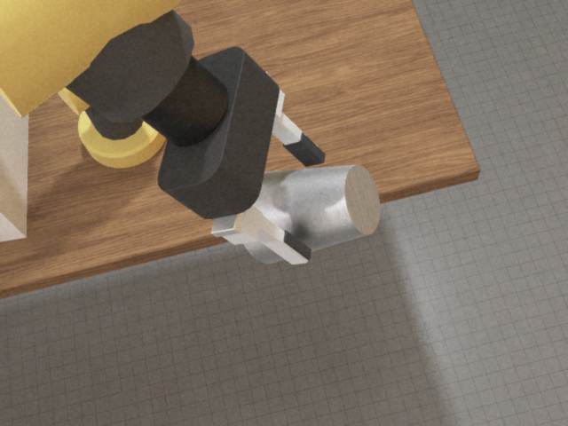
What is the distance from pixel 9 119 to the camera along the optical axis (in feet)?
3.08

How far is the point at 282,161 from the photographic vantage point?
94.0 cm

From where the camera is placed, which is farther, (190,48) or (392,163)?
(392,163)

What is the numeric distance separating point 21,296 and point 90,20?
1647 millimetres

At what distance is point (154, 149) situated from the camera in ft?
3.12

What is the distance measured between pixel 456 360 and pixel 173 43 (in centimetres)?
143.6

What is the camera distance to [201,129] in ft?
1.31

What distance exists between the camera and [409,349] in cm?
167.9

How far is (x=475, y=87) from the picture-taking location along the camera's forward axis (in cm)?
197.3

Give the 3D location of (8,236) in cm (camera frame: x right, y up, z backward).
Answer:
(-35.1, -3.0, -91.8)

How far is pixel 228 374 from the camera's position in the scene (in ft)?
5.56

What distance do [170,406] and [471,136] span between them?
102.9 cm

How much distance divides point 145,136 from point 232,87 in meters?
0.54

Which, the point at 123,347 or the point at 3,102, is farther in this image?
the point at 123,347

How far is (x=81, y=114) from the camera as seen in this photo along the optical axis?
96.2cm

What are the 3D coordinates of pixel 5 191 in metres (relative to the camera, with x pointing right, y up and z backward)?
(-0.342, 0.027, -0.887)
